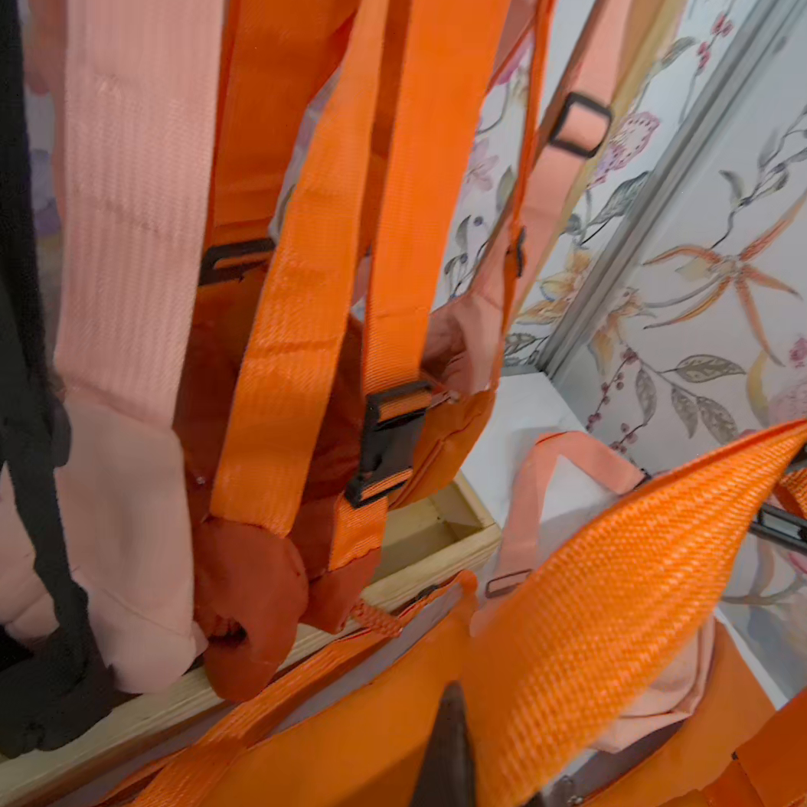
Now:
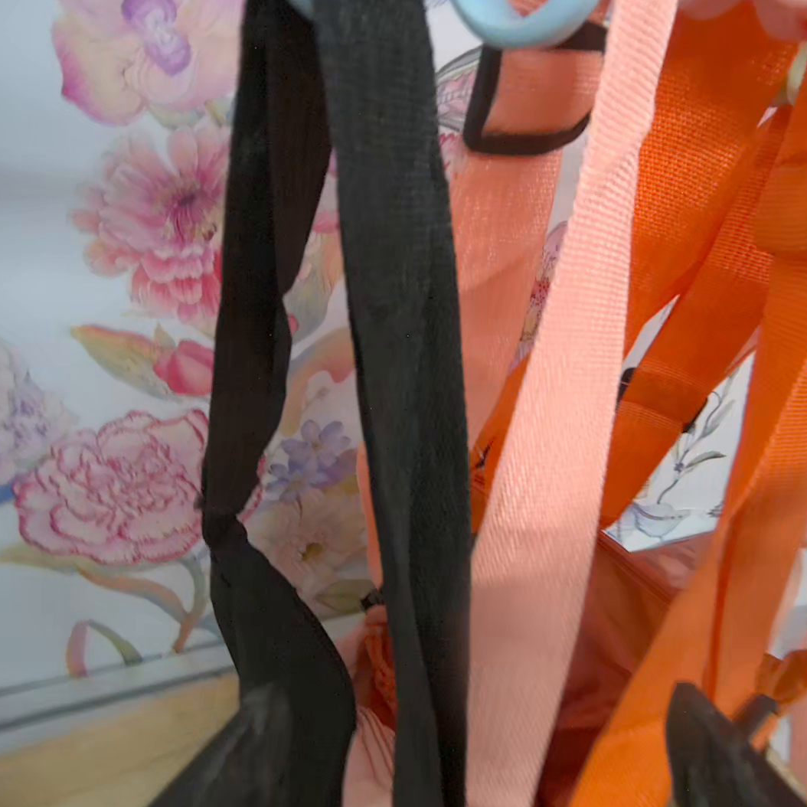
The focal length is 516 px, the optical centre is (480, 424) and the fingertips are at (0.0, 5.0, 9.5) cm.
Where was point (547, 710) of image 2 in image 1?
[180, 310]
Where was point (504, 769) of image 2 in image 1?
[130, 355]
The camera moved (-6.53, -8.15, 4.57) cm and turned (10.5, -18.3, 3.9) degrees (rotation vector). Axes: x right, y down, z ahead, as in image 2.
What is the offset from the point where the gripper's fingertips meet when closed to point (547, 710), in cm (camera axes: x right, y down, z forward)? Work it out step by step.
Match in image 1: (180, 310)
Lens distortion: small, but non-square pixels can throw off triangulation
Depth ≈ 15.8 cm
Right of the camera ≈ 2.1 cm
Down from the camera ≈ 8.2 cm
From the fingertips = (right, down, depth) − fingertips = (2.1, 8.2, 15.8) − (0.0, 5.0, 9.5) = (2.1, 3.2, 6.3) cm
Between the fingers? no
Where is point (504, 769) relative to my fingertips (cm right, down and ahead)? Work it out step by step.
Match in image 1: (130, 355)
Lens distortion: small, but non-square pixels can throw off triangulation
Depth ≈ 16.2 cm
Right of the camera ≈ 0.8 cm
Down from the camera ≈ 10.2 cm
From the fingertips = (right, down, depth) − fingertips = (0.8, 10.2, 16.2) − (0.0, 5.0, 9.5) = (0.8, 5.2, 6.7) cm
Between the fingers? no
